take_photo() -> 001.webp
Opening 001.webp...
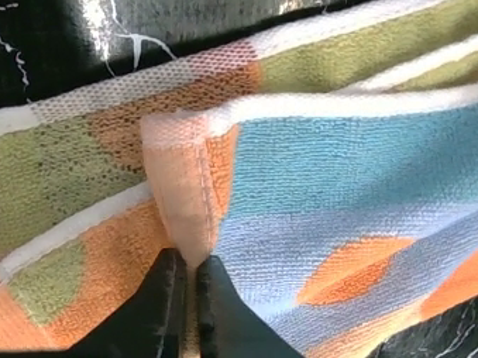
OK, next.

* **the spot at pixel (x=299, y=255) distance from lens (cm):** 16.7
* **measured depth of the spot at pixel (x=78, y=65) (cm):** 13.5
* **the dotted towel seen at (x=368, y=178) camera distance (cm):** 16.8
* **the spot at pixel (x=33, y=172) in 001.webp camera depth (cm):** 13.7
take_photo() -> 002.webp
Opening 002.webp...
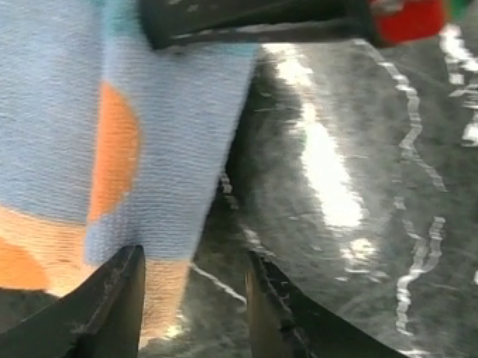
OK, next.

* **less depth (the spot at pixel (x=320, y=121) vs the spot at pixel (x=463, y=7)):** spot at pixel (x=463, y=7)
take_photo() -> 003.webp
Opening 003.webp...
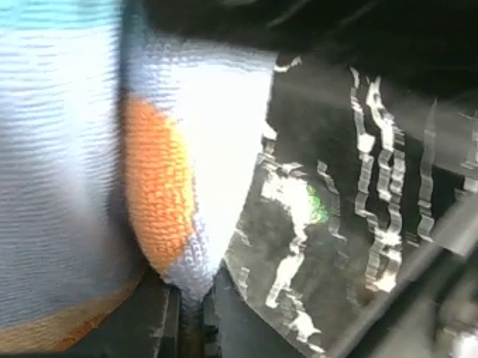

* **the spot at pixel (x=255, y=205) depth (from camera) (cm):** 17.7
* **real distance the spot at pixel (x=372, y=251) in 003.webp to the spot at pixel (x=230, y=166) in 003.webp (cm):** 15.6
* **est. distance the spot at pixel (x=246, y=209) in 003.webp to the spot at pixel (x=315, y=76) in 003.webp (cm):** 4.7
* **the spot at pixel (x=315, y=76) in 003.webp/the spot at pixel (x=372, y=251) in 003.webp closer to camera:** spot at pixel (x=315, y=76) in 003.webp
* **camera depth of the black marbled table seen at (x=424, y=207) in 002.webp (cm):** 17.7
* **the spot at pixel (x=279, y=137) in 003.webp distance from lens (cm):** 17.3
